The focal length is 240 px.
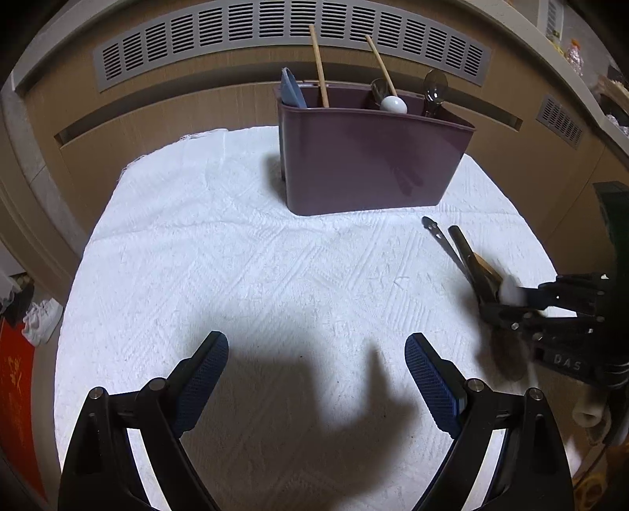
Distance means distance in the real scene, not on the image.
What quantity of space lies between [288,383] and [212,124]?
13.19 inches

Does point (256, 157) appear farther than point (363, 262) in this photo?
Yes

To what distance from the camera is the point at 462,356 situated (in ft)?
0.483

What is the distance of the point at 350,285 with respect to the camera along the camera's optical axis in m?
0.178

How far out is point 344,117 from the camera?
5.74 inches

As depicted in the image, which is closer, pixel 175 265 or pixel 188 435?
pixel 188 435

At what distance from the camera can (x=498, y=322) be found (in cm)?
14.7

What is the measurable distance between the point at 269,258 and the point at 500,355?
20.8 cm

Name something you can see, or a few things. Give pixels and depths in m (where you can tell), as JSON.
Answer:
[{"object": "vent grille", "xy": [236, 35]}, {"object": "cloth", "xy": [236, 255], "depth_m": 0.188}, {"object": "caddy", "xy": [365, 164], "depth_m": 0.184}]

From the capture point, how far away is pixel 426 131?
0.165 metres

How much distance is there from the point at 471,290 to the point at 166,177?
1.175ft

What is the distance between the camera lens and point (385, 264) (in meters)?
0.192

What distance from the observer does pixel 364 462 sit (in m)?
0.106

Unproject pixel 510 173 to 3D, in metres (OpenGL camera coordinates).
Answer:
(0.450, 0.212, -0.396)

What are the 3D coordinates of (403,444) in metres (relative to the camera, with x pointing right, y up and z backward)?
(0.054, -0.110, -0.112)

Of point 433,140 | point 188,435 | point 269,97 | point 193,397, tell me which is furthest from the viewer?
point 269,97

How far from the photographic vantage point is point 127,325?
0.143 metres

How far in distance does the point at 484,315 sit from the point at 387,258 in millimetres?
98
